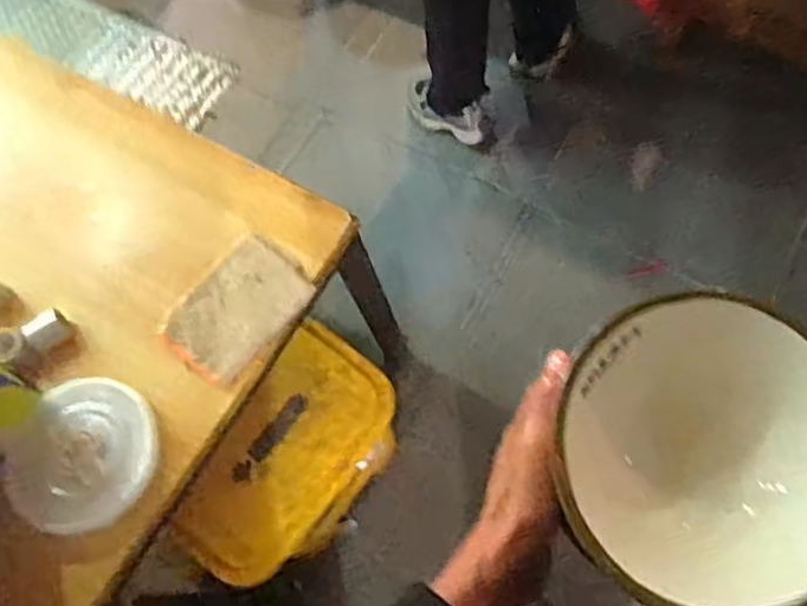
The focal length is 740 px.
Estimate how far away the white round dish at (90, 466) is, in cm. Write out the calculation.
Edges: (5, 457), (160, 457)
Actual size ≈ 18.1 cm
Size in the image = 160 - 5 = 155 px
Depth = focal length · actual size / size in the image = 740 · 18.1 / 155 = 86.4 cm
